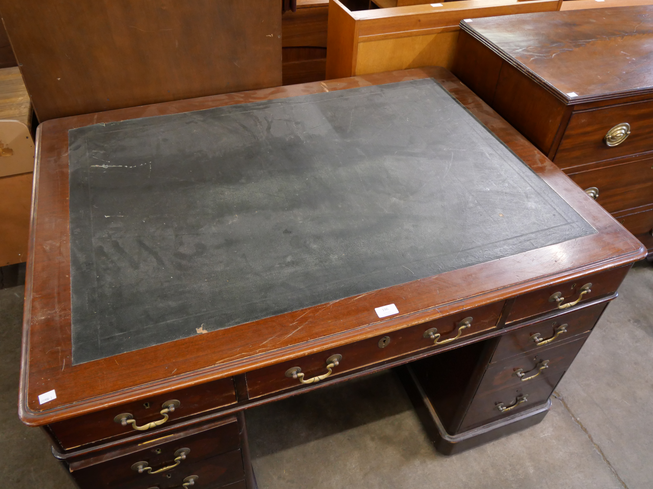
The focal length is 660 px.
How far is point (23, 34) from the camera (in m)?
1.650
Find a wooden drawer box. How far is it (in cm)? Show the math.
Position in the image: (372, 349)
Edges: (249, 386), (501, 310)
Size in pixels = √((501 − 249)² + (386 − 310)²) = 263 px
True size ≈ 56.1 cm
Distance = focal length × true size ÷ size in pixels = 660 × 56.1 ÷ 263 = 140.8 cm
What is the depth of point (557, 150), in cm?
175.5
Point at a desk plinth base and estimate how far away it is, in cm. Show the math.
Position in the image: (468, 435)
Edges: (416, 411), (540, 421)
Size in pixels = √((540 − 416)² + (421 − 411)²) = 124 px
True size ≈ 37.1 cm
Distance = focal length × true size ÷ size in pixels = 660 × 37.1 ÷ 124 = 197.5 cm
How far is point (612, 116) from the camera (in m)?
1.759
